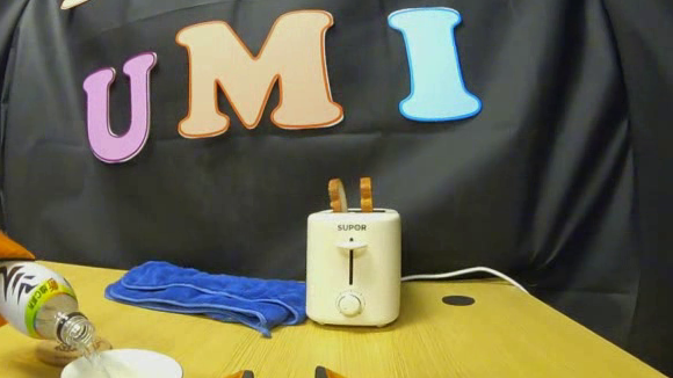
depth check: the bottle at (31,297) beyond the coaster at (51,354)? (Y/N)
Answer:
N.
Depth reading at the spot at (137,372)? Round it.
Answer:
22 cm.
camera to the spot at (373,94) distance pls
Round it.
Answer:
81 cm.
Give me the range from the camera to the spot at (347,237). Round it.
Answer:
48 cm.
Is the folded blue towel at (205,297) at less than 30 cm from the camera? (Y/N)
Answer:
N.
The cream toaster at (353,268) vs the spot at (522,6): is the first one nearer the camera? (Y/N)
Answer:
Y.
